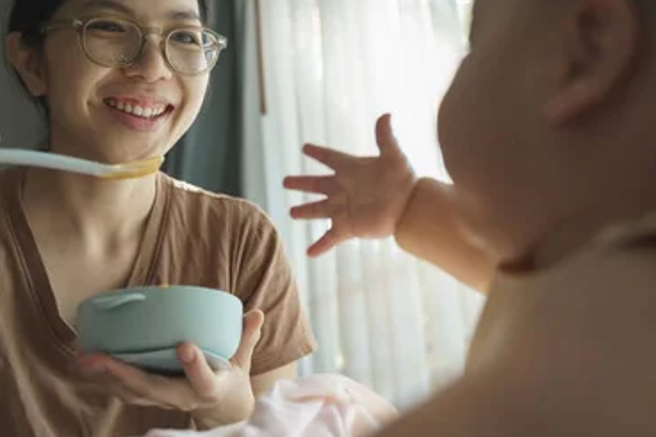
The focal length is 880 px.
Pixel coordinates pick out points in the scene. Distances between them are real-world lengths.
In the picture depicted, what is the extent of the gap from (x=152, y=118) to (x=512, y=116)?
2.69 feet

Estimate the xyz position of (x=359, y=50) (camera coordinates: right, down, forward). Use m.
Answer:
(0.06, -0.35, 1.83)

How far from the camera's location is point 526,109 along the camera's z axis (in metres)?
0.45

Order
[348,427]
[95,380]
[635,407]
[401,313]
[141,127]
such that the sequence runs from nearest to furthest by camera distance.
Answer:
[635,407]
[348,427]
[95,380]
[141,127]
[401,313]

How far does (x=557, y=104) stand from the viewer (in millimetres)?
413

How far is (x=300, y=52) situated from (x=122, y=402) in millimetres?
1214

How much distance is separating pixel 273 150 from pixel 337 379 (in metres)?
1.47

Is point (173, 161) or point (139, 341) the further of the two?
point (173, 161)

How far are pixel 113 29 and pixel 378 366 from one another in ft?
2.61

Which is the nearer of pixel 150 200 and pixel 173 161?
pixel 150 200

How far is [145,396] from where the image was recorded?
86 cm

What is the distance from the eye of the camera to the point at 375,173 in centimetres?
84

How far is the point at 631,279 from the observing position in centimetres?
33

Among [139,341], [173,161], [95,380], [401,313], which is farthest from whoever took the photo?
[173,161]

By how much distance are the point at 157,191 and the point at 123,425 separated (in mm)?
358

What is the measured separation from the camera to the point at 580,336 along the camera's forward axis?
318 millimetres

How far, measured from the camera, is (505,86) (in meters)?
0.46

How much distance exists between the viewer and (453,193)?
2.46 feet

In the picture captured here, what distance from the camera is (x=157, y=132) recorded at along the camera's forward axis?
119 cm

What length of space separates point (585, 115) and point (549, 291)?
0.34ft

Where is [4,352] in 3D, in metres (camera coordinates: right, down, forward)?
(-0.36, 0.15, 1.01)

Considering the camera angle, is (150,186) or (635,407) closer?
(635,407)

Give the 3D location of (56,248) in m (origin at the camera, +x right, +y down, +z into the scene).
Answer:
(-0.35, 0.04, 1.15)
